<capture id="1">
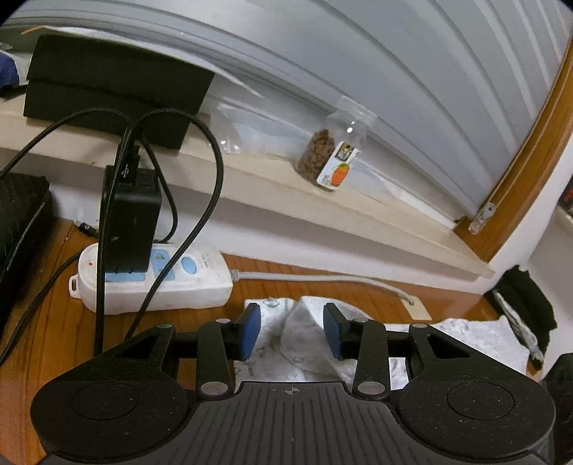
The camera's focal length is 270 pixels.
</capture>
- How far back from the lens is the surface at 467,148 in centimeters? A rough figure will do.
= 42
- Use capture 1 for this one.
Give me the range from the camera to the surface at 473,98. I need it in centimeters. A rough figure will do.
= 34
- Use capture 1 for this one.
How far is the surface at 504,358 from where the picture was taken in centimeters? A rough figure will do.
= 46
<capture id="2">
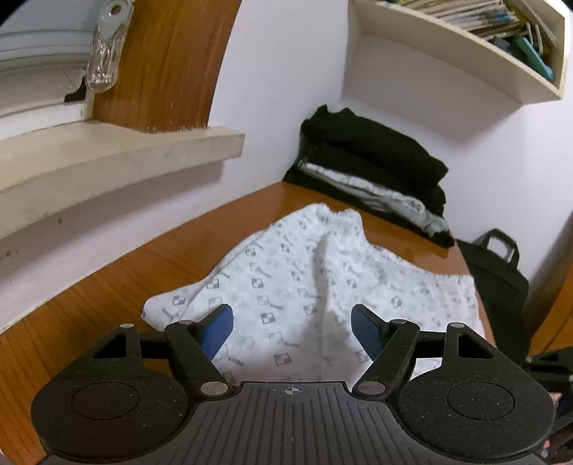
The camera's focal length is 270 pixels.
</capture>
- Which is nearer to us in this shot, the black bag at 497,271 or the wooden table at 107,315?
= wooden table
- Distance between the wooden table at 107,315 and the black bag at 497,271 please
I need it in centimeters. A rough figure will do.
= 95
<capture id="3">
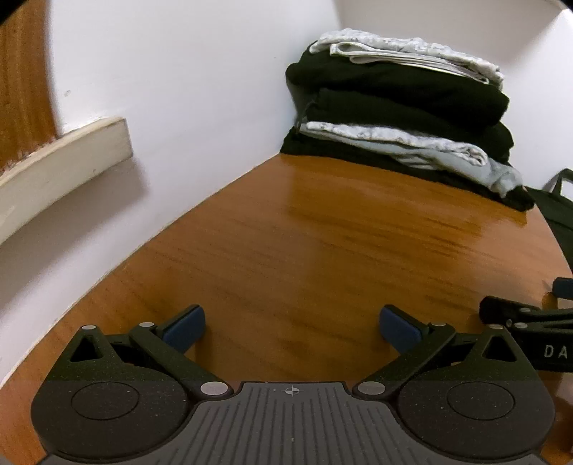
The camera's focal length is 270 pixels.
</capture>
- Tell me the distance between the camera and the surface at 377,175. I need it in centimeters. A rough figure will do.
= 33
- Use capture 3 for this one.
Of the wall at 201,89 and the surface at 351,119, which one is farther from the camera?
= surface at 351,119
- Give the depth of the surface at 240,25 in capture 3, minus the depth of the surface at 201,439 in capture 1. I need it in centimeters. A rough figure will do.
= 21
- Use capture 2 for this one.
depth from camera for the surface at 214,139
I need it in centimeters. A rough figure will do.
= 24
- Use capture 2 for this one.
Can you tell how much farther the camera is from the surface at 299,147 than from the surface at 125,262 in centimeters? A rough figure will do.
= 36
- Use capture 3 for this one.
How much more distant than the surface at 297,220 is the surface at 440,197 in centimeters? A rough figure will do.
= 4
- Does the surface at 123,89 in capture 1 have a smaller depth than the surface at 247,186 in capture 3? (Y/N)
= Y
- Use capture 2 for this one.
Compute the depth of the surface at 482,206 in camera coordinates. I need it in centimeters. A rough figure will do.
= 73
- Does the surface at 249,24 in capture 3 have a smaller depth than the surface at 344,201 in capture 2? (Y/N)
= Y
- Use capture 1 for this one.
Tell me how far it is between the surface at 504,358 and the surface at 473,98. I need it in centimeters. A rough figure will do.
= 58
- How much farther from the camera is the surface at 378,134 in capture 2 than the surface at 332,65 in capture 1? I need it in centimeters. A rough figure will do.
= 29
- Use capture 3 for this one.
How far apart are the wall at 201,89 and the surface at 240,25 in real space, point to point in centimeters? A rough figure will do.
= 11
